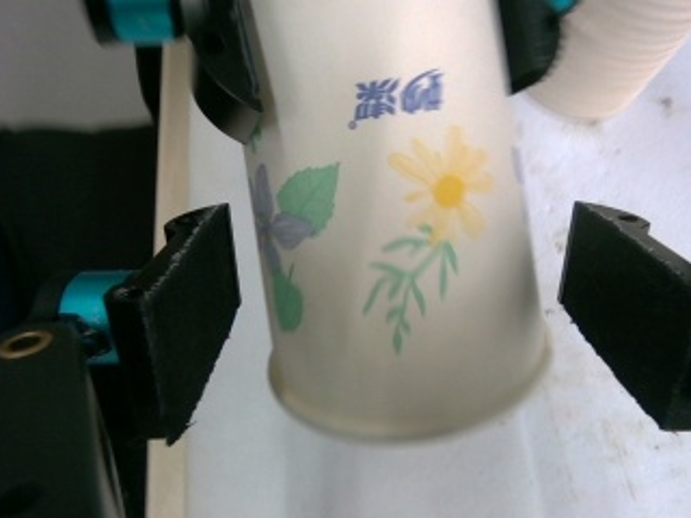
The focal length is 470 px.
The camera is separated from the point at (385,421) by 0.104 meters.
The depth of the point at (312,482) is 0.170 meters.
The point at (234,188) has a depth from the camera of 0.219 meters.
The estimated depth of the point at (610,156) from the camera is 0.239 meters.
In the real scene, the point at (385,225) and the point at (610,156) are separated by 0.199 meters, point to point.
The depth of the point at (348,264) is 0.098 meters.
